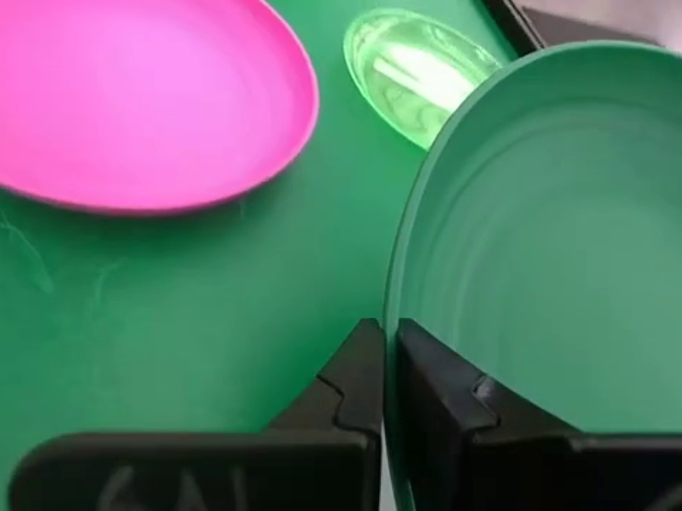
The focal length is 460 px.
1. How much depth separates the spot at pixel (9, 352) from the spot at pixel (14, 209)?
The gap is 2.6 cm.
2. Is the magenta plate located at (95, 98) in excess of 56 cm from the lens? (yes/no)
No.
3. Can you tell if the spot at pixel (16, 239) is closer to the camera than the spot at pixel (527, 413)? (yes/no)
No.
